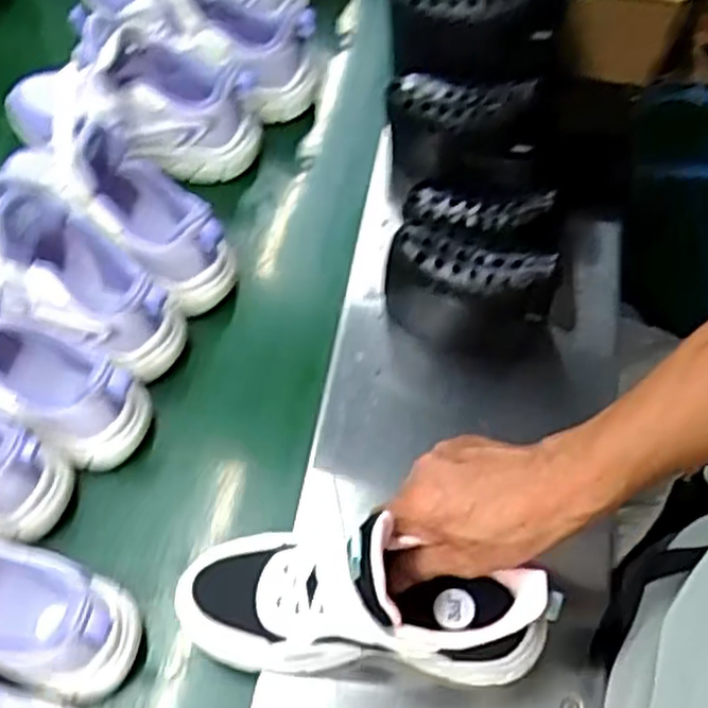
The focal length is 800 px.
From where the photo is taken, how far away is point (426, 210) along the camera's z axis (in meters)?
0.713

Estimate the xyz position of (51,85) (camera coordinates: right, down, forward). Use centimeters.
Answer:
(-29.4, -26.0, 75.5)

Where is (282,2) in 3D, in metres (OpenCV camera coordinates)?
(-0.080, -0.379, 0.870)

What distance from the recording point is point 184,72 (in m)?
0.781

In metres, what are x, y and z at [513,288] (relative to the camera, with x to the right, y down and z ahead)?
(0.113, -0.047, 0.593)

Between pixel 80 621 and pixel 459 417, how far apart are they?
0.345 m

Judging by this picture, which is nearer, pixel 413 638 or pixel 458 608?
pixel 413 638

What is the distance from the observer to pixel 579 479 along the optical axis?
0.462m

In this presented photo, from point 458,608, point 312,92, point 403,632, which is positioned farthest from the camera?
point 312,92

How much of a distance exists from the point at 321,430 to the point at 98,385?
18.3cm

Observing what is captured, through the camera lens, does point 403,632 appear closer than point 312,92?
Yes

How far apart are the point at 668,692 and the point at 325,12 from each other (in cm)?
82.3

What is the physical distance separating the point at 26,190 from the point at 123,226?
0.088 meters

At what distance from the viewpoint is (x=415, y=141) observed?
74.2 centimetres

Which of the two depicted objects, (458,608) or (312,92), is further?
(312,92)

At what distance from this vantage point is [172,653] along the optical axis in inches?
22.93

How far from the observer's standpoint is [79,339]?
0.642 meters

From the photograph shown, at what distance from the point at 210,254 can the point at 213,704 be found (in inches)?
13.85

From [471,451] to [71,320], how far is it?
1.130ft

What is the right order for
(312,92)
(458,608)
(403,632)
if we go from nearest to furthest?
(403,632)
(458,608)
(312,92)

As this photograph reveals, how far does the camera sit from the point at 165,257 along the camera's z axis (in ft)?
2.164

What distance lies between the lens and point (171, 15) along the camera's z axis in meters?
0.785

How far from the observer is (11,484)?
56.2cm
